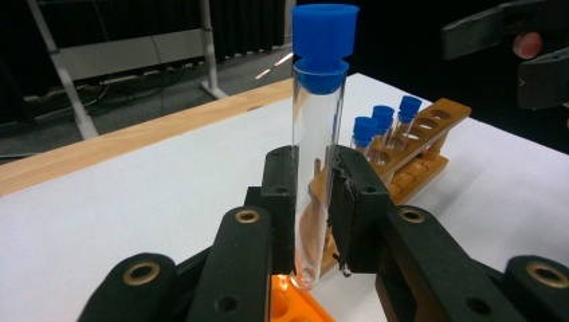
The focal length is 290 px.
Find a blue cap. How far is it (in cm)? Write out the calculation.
Pixel: (367, 124)
Edges: (361, 145), (367, 117)
Apparent size = sqrt((367 - 361)**2 + (145 - 117)**2) = 29 px
Physical size ~ 2.0 cm
Depth = focal length * physical size / apparent size = 290 * 2.0 / 29 = 20.0 cm
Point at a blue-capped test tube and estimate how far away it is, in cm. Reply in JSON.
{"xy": [322, 22], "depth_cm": 5.7}
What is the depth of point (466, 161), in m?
0.388
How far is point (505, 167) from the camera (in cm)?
38.3
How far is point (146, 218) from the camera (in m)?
0.289
